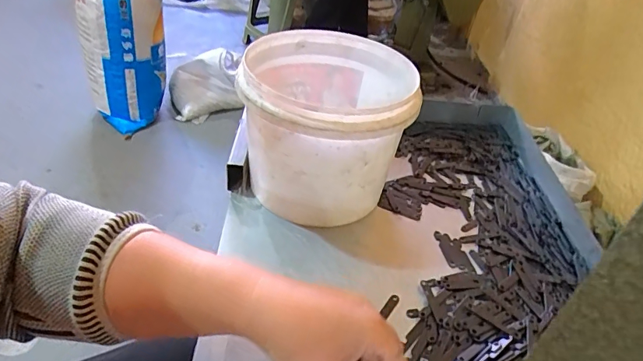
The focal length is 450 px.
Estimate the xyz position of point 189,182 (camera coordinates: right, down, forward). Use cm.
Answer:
(-54.6, 0.8, 187.2)

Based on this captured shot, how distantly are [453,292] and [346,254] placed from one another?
0.11 meters

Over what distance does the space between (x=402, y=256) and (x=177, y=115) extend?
1.75 metres

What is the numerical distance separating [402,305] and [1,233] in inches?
12.94

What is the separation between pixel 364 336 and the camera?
11.64 inches

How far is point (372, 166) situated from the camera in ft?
1.49

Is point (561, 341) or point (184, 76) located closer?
point (561, 341)

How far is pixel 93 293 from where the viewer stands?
0.998 ft

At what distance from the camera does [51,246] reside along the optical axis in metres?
0.31

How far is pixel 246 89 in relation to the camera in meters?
0.43

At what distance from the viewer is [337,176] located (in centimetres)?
45.2

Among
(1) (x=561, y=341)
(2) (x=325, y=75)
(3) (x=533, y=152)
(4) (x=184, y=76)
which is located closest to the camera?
(1) (x=561, y=341)

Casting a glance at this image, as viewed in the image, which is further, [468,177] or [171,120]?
[171,120]

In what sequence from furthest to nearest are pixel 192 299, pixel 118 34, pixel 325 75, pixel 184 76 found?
pixel 184 76
pixel 118 34
pixel 325 75
pixel 192 299

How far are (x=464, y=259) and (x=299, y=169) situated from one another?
20.5 centimetres

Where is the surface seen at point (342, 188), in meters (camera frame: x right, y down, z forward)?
(0.021, 0.008, 0.464)

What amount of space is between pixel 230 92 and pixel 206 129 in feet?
0.65

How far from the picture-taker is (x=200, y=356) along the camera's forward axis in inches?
14.38

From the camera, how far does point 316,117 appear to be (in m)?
0.40

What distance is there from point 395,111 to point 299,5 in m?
2.32

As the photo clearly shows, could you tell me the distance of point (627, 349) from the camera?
0.07 meters

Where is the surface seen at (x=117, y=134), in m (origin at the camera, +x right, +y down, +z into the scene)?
(-0.879, -0.200, 1.954)

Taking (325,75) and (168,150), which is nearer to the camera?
(325,75)
